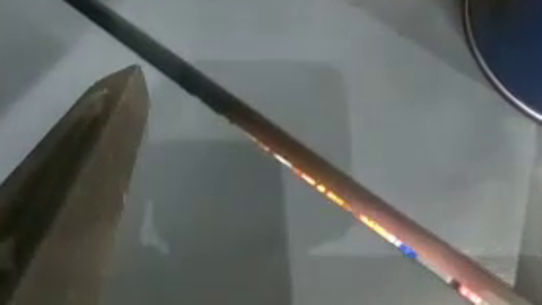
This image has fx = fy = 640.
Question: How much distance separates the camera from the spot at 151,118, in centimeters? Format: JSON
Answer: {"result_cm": 16.8}

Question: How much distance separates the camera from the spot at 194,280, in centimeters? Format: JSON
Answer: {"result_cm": 15.2}

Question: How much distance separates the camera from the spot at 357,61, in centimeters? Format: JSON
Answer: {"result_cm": 16.6}

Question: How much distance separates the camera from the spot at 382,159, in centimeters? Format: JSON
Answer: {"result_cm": 15.6}

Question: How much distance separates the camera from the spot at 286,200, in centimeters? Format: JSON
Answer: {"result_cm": 15.6}

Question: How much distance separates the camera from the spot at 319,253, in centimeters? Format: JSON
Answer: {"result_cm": 15.0}

